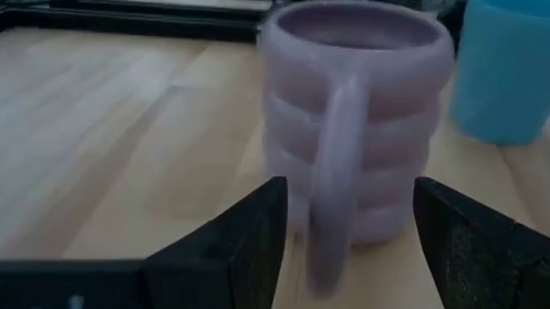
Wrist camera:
- For the tool to point directly at the blue mug at pixel (532, 30), does it move up or down in the camera picture?
= up
- In which lateral direction, left or right, does the blue mug at pixel (532, 30) sit relative to the gripper?
= right
- How far are the tips of the gripper jaws from the lilac mug at pixel (357, 54) in inches? Round it.
= 2
- If we only count the gripper's forward direction, how far is the blue mug at pixel (532, 30) from the fingertips in inches? Round it.
= 5
